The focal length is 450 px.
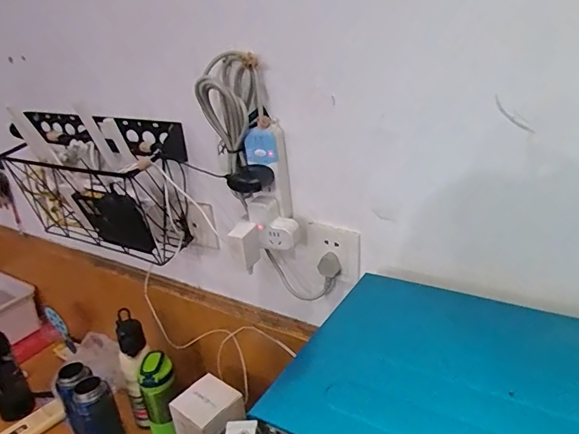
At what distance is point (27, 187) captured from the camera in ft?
2.87

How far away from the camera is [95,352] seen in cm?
117.3

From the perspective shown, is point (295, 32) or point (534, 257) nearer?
point (534, 257)

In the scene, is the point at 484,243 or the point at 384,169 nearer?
the point at 484,243

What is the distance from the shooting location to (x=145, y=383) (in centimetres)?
85.0

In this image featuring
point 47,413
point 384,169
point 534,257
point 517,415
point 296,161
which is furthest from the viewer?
point 47,413

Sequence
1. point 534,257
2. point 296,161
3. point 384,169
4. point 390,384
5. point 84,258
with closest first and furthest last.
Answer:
1. point 390,384
2. point 534,257
3. point 384,169
4. point 296,161
5. point 84,258

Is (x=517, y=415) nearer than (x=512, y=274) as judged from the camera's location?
Yes

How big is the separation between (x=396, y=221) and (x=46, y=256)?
1.01 metres

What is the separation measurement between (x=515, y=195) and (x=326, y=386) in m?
0.30

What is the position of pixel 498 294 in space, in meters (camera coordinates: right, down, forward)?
(0.253, 0.094, 0.538)

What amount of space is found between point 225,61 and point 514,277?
0.47 meters

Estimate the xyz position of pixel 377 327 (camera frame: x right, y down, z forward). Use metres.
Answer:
(0.096, 0.120, 0.489)

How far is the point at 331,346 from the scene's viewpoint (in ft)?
1.54

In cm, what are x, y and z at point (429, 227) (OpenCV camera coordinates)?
(18.0, 1.4, 57.3)

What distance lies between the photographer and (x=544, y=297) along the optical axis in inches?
20.25

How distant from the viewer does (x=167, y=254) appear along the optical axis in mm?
782

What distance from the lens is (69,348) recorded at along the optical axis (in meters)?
1.20

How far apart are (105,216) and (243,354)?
356 millimetres

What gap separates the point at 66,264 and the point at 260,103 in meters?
0.82

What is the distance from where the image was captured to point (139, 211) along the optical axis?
759 mm

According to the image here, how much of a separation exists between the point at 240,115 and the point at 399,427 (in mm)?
435

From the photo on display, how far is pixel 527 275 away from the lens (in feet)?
1.70
